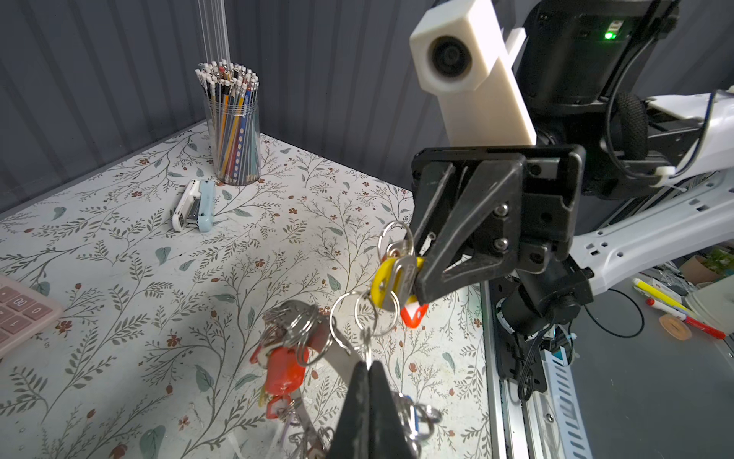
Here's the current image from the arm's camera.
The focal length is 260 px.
distance from camera to the spot at (189, 17)? (in cm) 53.7 cm
Is the spot at (149, 385) out past 12 cm from the camera? yep
Need depth of the spot at (110, 146) from the camera. (in cm) 48.3 cm
